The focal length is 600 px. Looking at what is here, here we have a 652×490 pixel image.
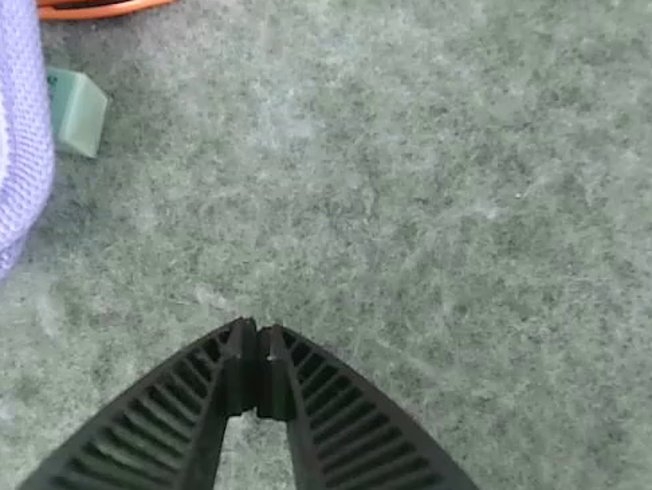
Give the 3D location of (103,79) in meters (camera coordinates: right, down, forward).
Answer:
(-0.054, -0.040, 0.145)

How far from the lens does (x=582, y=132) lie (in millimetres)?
139

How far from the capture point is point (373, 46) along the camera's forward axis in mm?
144

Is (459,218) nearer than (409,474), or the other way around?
(409,474)

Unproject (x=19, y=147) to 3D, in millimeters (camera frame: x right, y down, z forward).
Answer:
(-57, -18, 111)

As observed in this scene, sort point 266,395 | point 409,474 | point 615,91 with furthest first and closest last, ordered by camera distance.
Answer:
point 615,91, point 266,395, point 409,474

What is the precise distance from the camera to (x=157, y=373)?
0.108 metres

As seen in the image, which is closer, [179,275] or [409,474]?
[409,474]

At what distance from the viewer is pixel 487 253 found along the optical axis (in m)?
0.136

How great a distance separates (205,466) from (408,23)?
0.351 feet

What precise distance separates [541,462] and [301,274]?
0.065 metres

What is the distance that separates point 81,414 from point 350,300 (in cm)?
6.6

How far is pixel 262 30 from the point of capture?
0.145 m

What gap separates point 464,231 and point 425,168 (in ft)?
0.055

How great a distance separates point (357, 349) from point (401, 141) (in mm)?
49

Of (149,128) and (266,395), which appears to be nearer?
(266,395)

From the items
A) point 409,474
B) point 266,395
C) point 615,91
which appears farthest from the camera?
point 615,91

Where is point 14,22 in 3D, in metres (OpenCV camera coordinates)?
(-0.060, -0.043, 0.114)

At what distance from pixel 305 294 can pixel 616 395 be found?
0.070 meters

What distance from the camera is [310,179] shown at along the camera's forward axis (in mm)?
140

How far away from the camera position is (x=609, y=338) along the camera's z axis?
0.133m

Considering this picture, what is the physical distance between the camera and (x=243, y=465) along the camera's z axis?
132 millimetres

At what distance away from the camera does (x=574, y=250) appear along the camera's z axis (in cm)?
13.6
